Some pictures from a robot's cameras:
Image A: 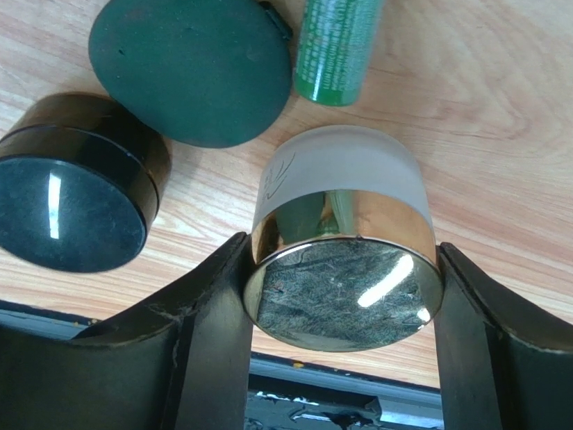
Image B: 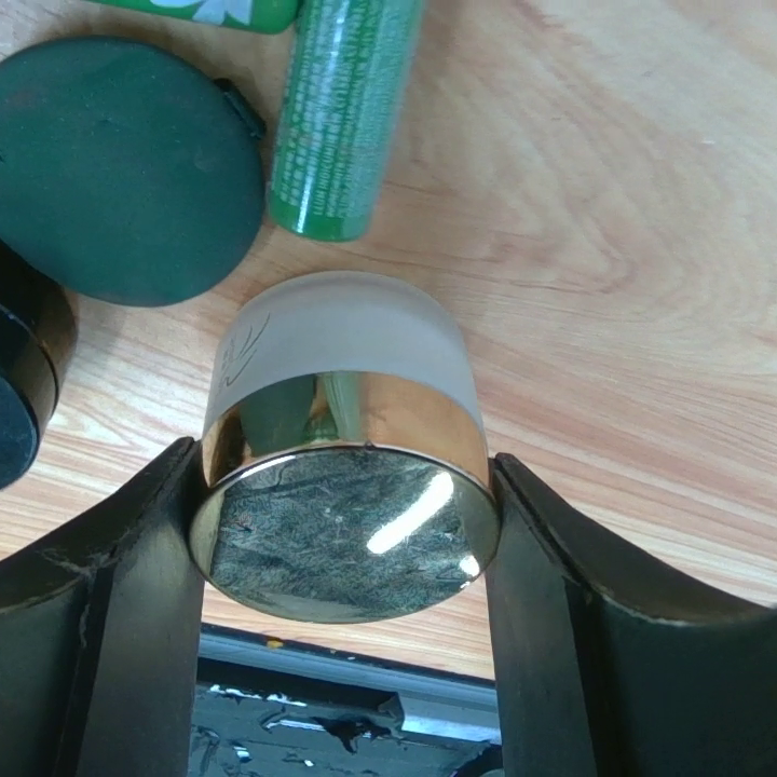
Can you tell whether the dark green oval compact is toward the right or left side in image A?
left
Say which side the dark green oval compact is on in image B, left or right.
left
